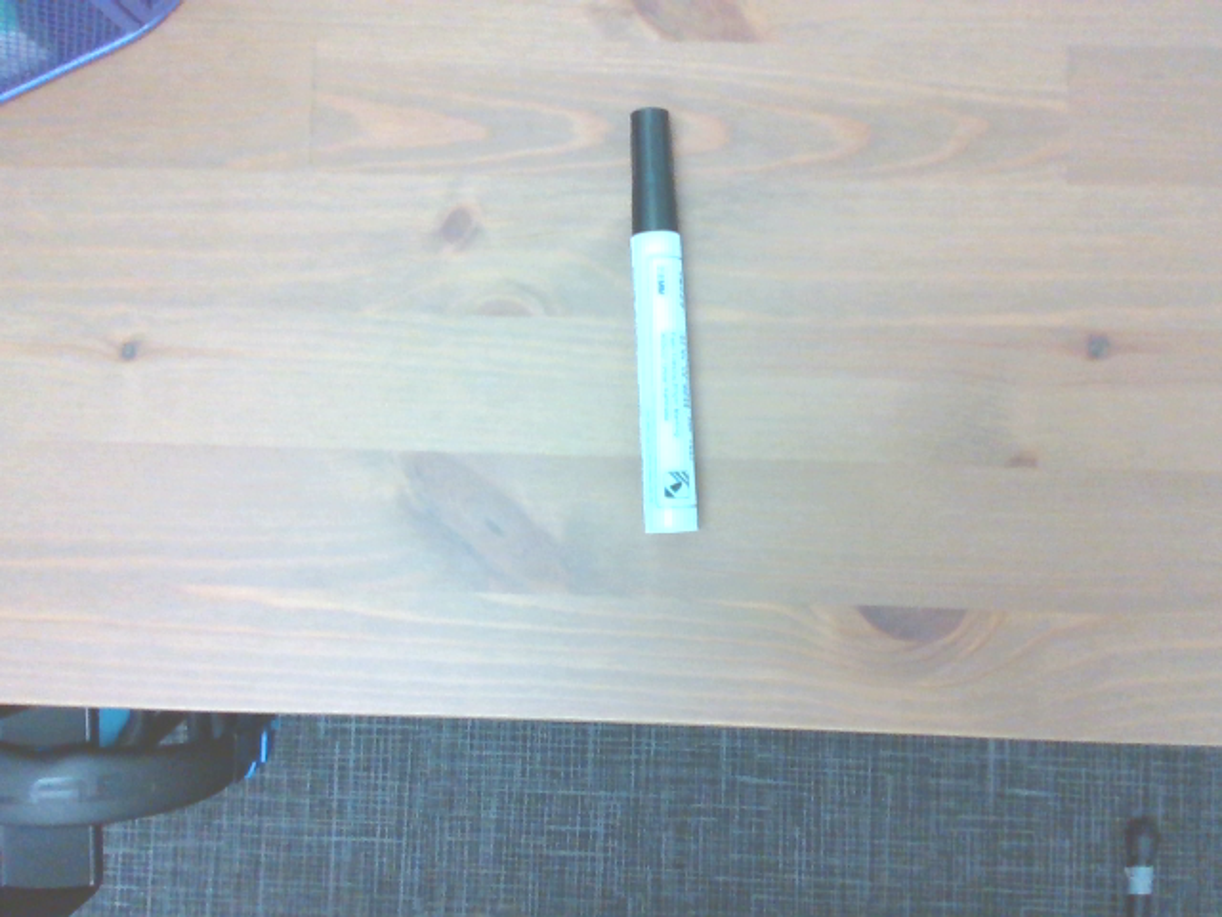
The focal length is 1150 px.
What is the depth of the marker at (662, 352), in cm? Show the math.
True size ≈ 13.6 cm
Edges: (650, 109), (671, 532)
Apparent size = √((671 − 650)² + (532 − 109)²) = 424 px
Distance from the camera = focal length × true size / apparent size = 1150 × 13.6 / 424 = 36.9 cm
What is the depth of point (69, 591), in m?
0.378
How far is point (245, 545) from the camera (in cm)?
37.7
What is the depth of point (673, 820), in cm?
108.6
